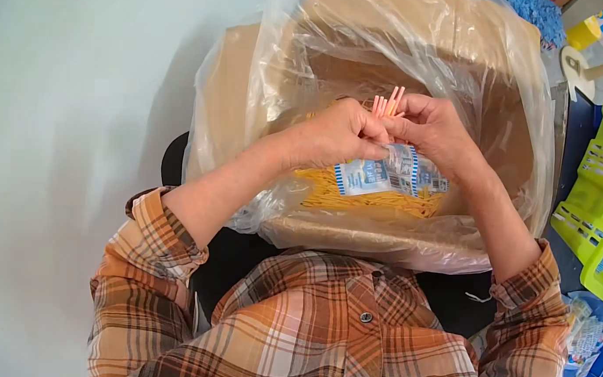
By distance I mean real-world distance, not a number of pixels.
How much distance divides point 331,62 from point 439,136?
0.21 metres

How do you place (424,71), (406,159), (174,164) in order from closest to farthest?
(406,159) → (424,71) → (174,164)

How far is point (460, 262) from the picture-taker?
29.7 centimetres

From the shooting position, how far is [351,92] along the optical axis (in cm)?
47.1

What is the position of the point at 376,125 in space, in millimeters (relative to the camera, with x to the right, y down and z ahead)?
(78, -67, 273)

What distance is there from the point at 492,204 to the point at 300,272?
23.9 centimetres

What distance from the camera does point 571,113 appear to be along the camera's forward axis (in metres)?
0.29

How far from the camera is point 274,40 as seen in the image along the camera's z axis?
28.5 cm

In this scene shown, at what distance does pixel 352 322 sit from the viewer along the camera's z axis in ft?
0.77

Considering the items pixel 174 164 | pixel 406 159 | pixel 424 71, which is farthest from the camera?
pixel 174 164

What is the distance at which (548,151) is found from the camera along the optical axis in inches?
9.70

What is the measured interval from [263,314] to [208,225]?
99 millimetres

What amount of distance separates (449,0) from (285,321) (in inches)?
17.22

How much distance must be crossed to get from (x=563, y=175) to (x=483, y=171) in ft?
0.92

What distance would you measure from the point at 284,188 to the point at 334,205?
19.9 cm

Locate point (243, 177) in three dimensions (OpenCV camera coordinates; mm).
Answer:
(-55, -11, 249)

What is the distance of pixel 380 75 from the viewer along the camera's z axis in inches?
17.33

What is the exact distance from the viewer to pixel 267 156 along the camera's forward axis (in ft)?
0.82

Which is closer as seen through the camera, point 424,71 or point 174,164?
point 424,71

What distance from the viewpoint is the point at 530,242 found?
0.692 feet

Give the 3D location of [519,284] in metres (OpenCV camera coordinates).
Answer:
(0.228, 0.104, 0.203)
